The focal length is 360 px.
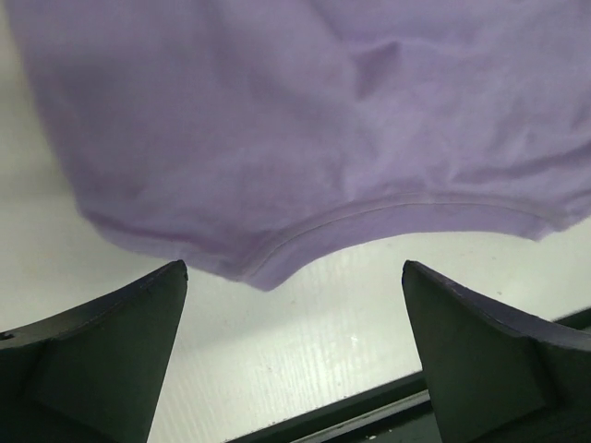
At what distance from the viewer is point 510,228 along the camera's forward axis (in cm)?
23.9

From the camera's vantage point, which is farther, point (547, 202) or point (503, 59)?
point (547, 202)

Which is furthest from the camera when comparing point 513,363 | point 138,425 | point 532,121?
point 532,121

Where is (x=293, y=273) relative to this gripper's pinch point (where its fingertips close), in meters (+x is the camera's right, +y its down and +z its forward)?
(0.001, 0.011, 0.055)

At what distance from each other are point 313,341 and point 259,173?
10.7cm

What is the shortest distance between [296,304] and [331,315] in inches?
0.94

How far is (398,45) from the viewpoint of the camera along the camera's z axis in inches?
7.20

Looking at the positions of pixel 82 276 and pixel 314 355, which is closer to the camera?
pixel 82 276

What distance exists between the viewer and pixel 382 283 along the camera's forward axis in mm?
224

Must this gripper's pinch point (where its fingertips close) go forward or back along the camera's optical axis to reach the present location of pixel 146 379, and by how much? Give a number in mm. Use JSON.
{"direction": "back", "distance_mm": 39}

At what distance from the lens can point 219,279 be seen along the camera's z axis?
0.635 ft

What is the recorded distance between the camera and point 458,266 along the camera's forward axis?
23.6 cm

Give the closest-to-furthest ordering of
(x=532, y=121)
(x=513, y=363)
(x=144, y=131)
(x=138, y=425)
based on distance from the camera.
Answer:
(x=513, y=363) → (x=138, y=425) → (x=144, y=131) → (x=532, y=121)

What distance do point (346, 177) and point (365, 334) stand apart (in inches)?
3.95

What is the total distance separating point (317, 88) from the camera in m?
0.180

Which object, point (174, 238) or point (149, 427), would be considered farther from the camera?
point (174, 238)

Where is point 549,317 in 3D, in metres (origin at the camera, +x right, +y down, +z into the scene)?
(0.191, 0.071, 0.268)

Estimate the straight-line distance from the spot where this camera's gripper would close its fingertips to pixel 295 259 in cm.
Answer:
5.4

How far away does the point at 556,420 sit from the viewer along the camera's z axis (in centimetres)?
6.4

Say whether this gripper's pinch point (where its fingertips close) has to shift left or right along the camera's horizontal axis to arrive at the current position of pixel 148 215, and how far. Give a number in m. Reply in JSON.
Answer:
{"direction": "left", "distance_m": 0.068}

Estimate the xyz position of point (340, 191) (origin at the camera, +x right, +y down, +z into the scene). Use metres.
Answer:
(0.026, -0.017, 0.202)

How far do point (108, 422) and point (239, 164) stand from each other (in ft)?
0.401

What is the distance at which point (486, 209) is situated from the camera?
23.0 cm

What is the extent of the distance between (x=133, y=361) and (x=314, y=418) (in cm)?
17.2

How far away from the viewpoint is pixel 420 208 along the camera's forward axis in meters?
0.218

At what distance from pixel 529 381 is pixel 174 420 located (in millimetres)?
198

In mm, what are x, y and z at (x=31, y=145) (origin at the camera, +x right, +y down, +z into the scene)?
(-111, -33, 155)
